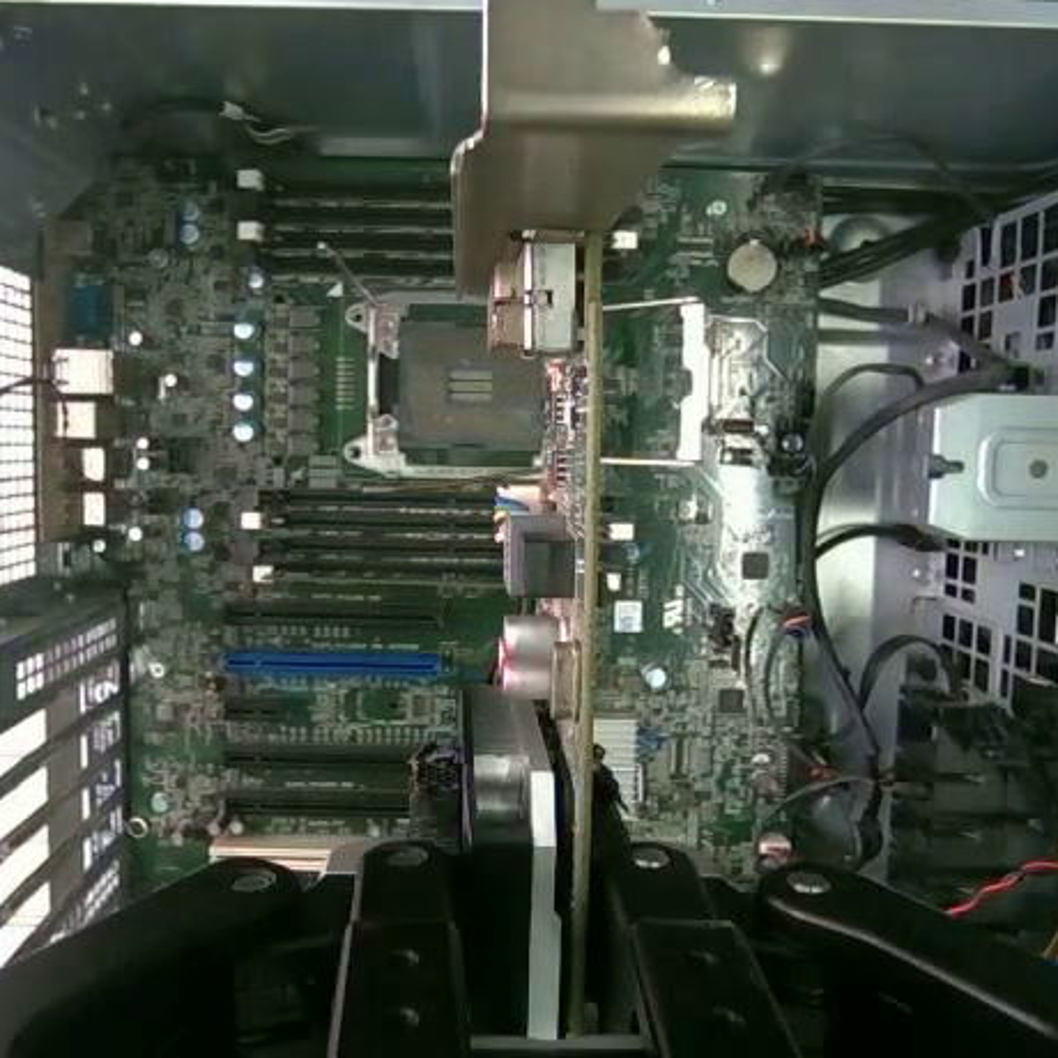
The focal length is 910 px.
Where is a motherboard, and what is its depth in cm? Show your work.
Position in the image: (323, 435)
Edge pixels: (88, 525), (789, 513)
Size in the image = √((789 - 88)² + (525 - 513)²) = 701 px
Real size ≈ 28.6 cm
Distance from the camera = focal length · real size / size in the image = 910 · 28.6 / 701 = 37.1 cm
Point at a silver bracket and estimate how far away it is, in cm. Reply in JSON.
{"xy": [1022, 465], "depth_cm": 29.5}
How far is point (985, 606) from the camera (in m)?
0.354
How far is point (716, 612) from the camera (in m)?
0.376
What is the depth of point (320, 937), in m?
0.098
